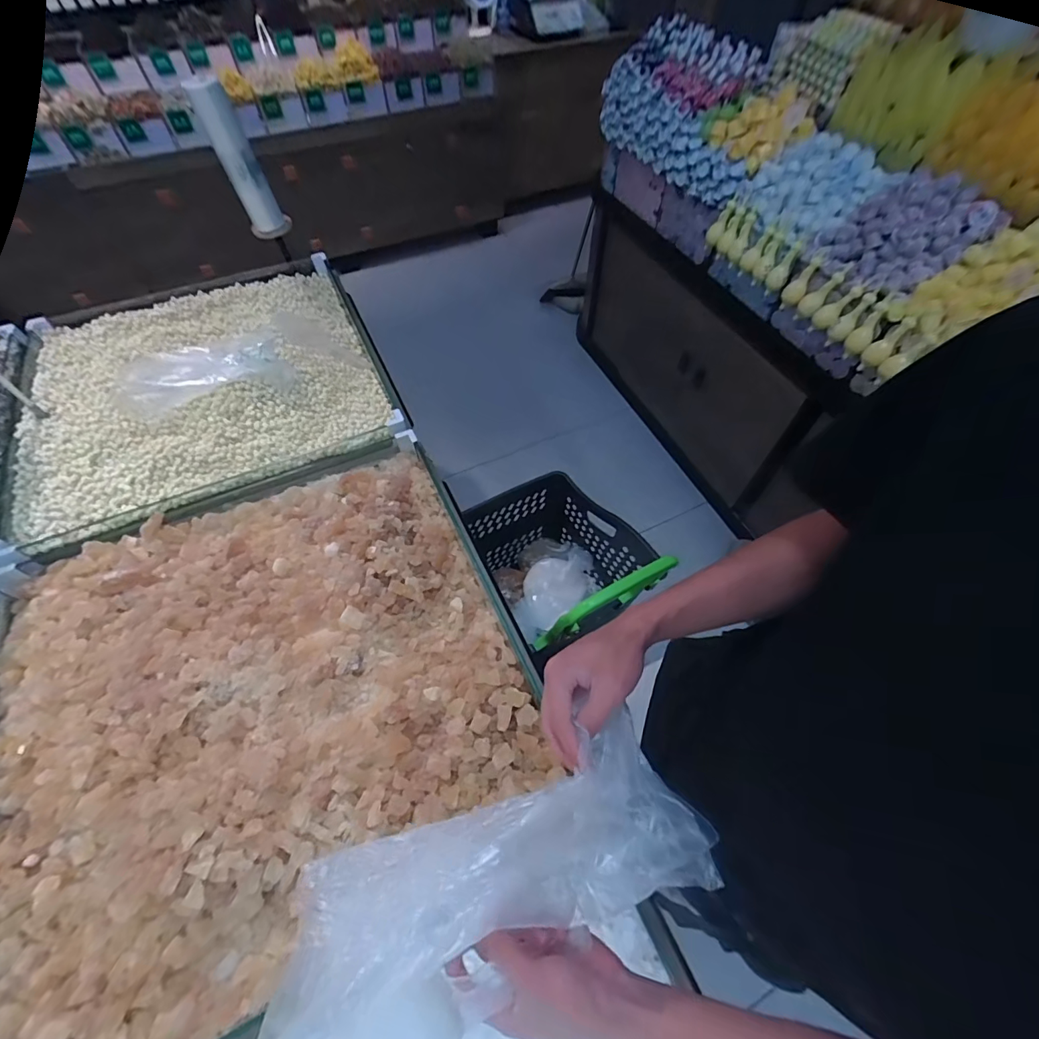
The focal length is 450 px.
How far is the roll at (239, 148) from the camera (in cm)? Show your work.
Endpoints: (196, 76), (277, 238)
Physical size: about 44.4 cm
Apparent size = sqrt((277 - 196)^2 + (238 - 76)^2) = 181 px
Distance = focal length * physical size / apparent size = 450 * 44.4 / 181 = 110.4 cm
